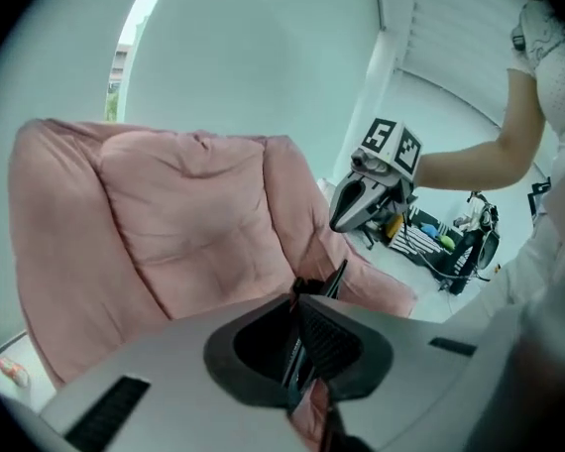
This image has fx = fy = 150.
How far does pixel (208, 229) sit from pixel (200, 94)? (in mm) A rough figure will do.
365
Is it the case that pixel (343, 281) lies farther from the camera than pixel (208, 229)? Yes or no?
yes
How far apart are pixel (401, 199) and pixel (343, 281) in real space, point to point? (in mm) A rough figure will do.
306
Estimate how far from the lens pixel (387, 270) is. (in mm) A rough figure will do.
1560
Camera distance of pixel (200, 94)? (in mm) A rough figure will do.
296
